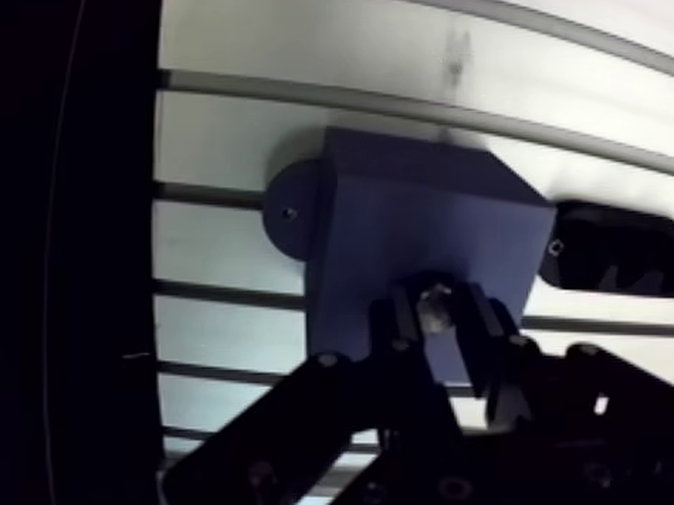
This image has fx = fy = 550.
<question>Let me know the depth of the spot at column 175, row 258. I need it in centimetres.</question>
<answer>24.8</answer>
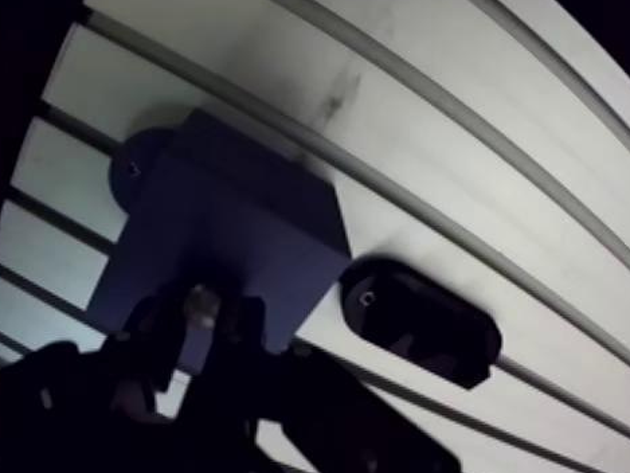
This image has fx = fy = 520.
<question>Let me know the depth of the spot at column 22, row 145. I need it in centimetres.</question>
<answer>22.3</answer>
